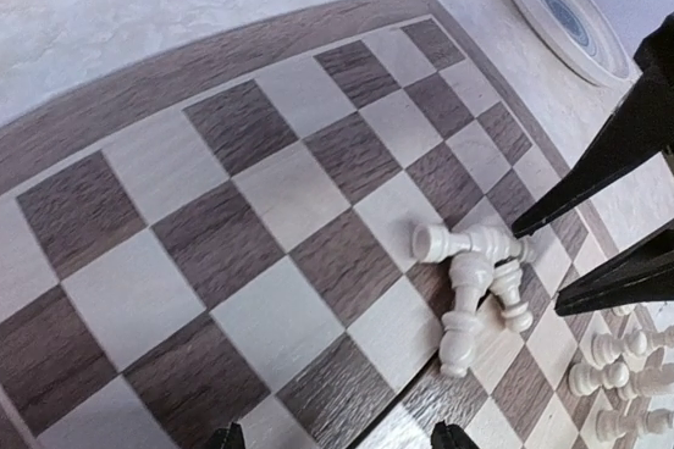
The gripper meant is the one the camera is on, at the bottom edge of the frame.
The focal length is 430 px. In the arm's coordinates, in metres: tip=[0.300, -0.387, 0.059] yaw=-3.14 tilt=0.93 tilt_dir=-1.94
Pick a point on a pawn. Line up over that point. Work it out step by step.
Pawn: pixel (587, 378)
Spot straight below the gripper: (301, 439)
Error right in the picture ≈ 0.132 m
Error up in the picture ≈ 0.011 m
Picture right, in the arm's axes = (cos(yaw), sin(yaw)) = (cos(-3.14), sin(-3.14)) = (-1.000, -0.002)
Picture up, in the arm's axes = (-sin(yaw), cos(yaw)) = (0.002, -1.000)
Move = error right × picture right + error up × picture up = 0.132 × (-1.000, -0.002) + 0.011 × (0.002, -1.000) = (-0.132, -0.011) m
Goal = tip + move = (0.300, -0.387) + (-0.132, -0.011) = (0.168, -0.398) m
Distance to move = √((-0.132)² + (-0.011)²) = 0.132 m
Lined up before moving (within 0.02 m)? 0.132 ≥ 0.02, so no
